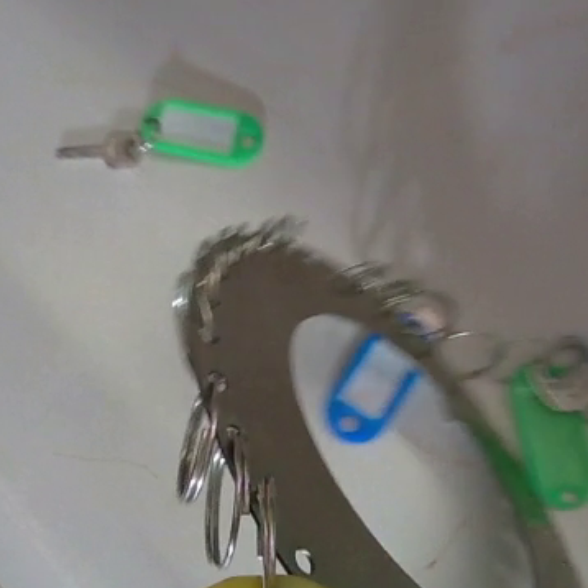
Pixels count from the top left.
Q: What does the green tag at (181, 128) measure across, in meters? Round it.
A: Roughly 0.02 meters.
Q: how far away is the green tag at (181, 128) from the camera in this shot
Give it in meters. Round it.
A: Its depth is about 0.25 meters.
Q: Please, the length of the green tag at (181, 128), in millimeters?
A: Best guess, 49 millimeters.
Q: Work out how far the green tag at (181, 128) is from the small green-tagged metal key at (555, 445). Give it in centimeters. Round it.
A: About 18 centimeters apart.
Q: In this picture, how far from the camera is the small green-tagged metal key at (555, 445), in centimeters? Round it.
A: About 21 centimeters.
